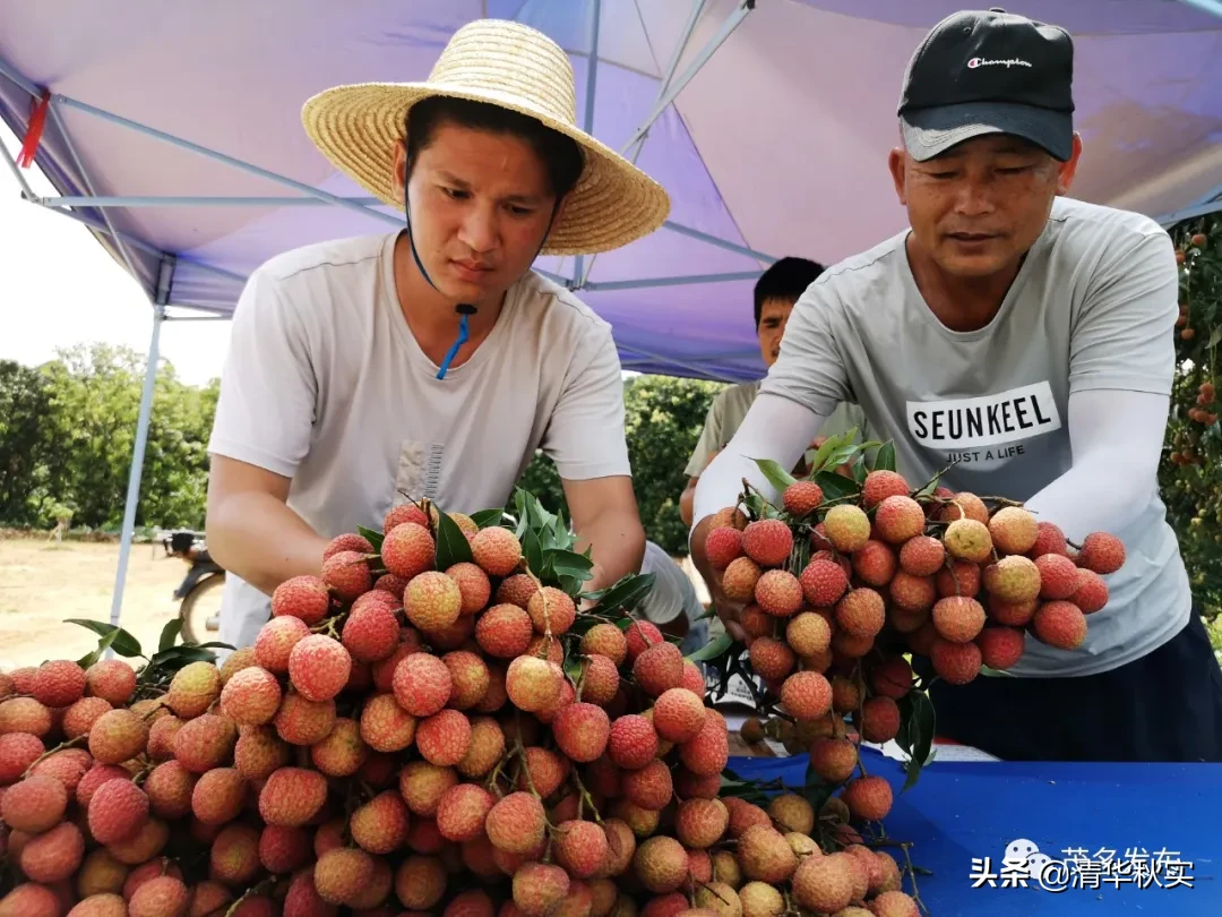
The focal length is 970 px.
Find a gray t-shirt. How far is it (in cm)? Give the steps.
Pixel: (1010, 387)
Endpoints: (875, 248), (1190, 605)
Apparent size = √((1190 - 875)² + (605 - 248)²) = 476 px
Physical size ≈ 50.9 cm
Distance from the camera = focal length × physical size / apparent size = 970 × 50.9 / 476 = 103.7 cm
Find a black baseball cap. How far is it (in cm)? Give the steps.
Pixel: (989, 83)
Endpoints: (900, 97), (1072, 73)
Apparent size = √((1072 - 900)² + (97 - 73)²) = 174 px
Physical size ≈ 16.4 cm
Distance from the camera = focal length × physical size / apparent size = 970 × 16.4 / 174 = 91.4 cm
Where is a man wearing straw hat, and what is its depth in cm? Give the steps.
Pixel: (432, 327)
Endpoints: (252, 641), (565, 59)
Apparent size = √((565 - 252)² + (641 - 59)²) = 661 px
Physical size ≈ 73.8 cm
Distance from the camera = focal length × physical size / apparent size = 970 × 73.8 / 661 = 108.3 cm
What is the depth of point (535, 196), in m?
0.98
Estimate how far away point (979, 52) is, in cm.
92.6
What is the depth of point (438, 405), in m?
1.11
